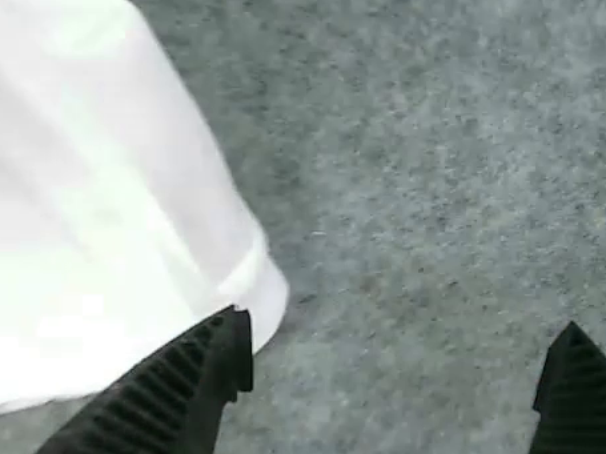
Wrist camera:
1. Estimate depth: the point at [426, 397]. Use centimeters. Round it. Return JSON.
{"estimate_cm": 19}
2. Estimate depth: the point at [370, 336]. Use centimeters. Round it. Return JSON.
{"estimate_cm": 18}
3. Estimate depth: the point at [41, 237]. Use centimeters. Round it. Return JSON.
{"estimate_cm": 13}
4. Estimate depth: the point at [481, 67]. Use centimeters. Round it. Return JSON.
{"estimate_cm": 16}
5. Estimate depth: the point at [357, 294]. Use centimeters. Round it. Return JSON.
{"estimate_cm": 18}
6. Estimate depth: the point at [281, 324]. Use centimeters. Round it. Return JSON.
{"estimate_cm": 18}
